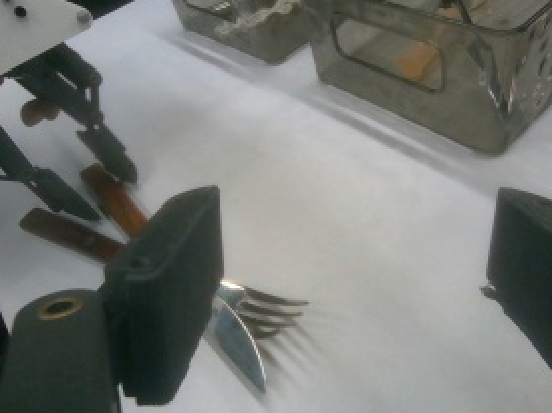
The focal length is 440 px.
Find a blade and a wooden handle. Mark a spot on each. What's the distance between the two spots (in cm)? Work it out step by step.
Blade: pixel (228, 339), depth ≈ 19.6 cm
Wooden handle: pixel (119, 206), depth ≈ 27.0 cm
Offset in the image plane ≈ 9.9 cm
Depth offset = 27.0 − 19.6 = 7.4 cm
Distance = √(offset in the image plane² + depth offset²) = √(9.9² + 7.4²) = 12.4 cm
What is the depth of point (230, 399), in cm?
18.1
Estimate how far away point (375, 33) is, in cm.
25.6
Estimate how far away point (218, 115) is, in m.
0.323
